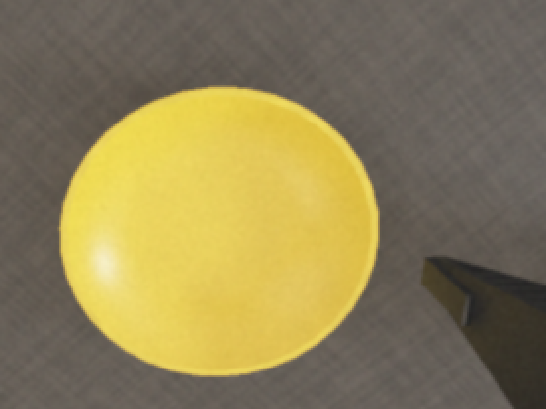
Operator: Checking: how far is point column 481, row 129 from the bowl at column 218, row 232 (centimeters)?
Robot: about 13.0 cm
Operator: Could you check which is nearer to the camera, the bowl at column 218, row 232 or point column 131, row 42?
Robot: point column 131, row 42
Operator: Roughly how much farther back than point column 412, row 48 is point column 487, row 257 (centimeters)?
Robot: about 4.7 cm
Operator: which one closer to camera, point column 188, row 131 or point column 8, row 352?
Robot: point column 188, row 131
